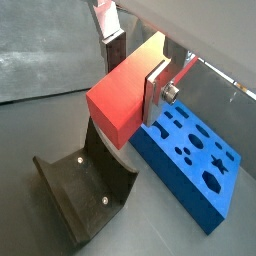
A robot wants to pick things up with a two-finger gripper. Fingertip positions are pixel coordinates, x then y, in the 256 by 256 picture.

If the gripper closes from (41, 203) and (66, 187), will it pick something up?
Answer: Yes

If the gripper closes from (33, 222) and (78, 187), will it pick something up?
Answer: Yes

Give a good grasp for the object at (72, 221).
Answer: [[42, 214], [71, 193]]

